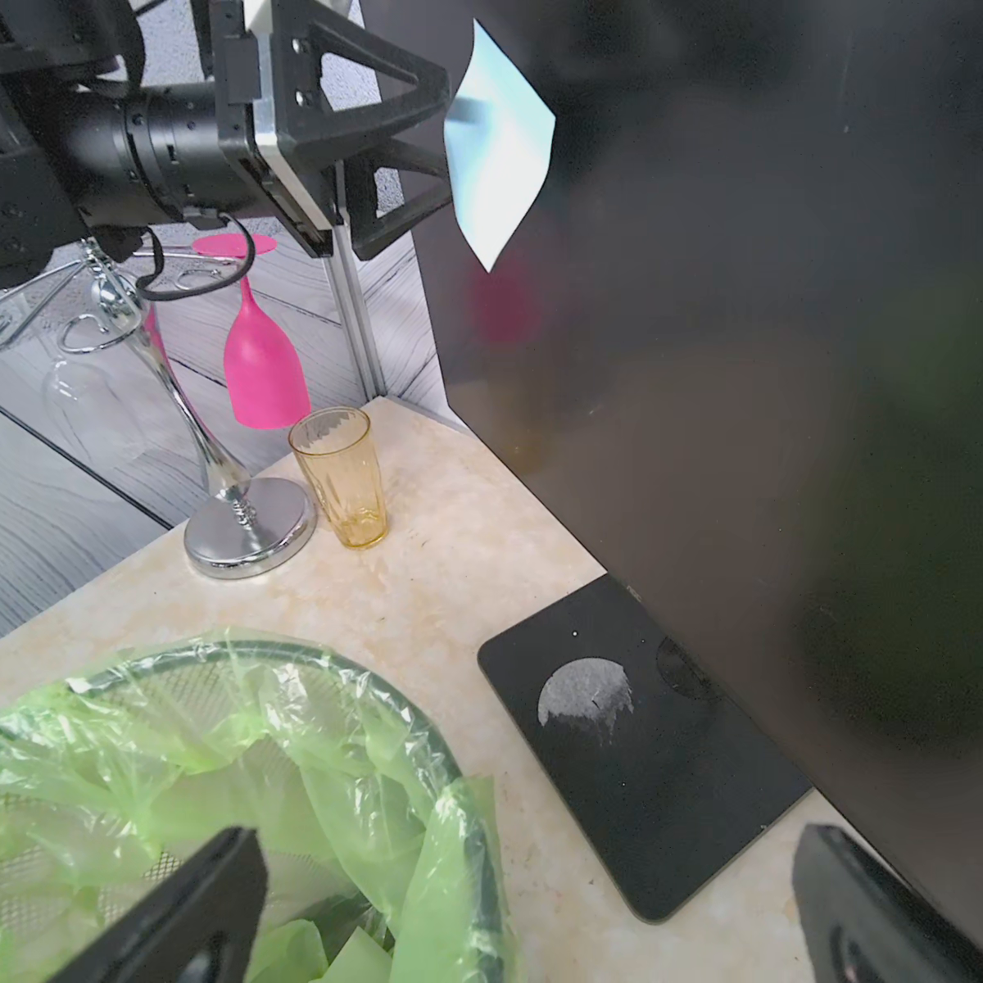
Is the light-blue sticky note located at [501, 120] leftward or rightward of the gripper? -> left
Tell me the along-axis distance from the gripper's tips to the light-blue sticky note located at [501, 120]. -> 23.3 centimeters
